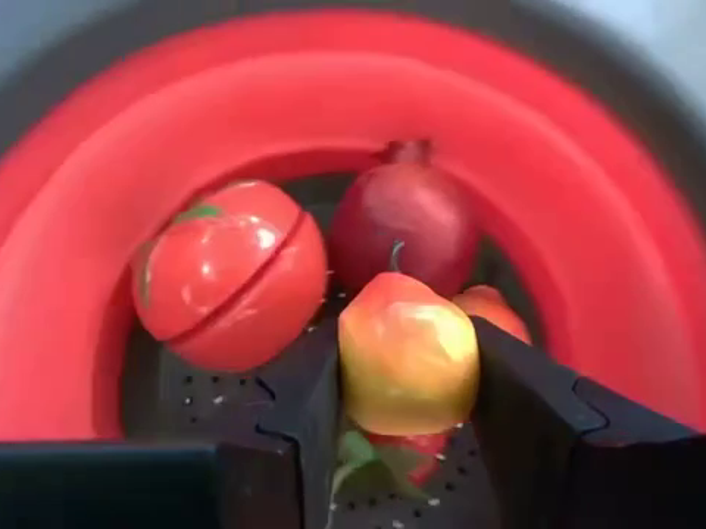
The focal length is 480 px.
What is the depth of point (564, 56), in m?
0.130
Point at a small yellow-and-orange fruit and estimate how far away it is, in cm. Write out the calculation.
Pixel: (408, 353)
Edge pixels: (408, 276), (408, 435)
Size in the image = 435 − 276 = 159 px
Actual size ≈ 3.2 cm
Distance = focal length × actual size / size in the image = 480 × 3.2 / 159 = 9.7 cm
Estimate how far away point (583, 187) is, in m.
0.141
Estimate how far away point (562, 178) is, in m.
0.144
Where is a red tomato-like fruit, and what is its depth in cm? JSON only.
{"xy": [230, 272], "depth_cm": 12.0}
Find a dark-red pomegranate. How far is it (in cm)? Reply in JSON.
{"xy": [403, 218], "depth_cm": 13.4}
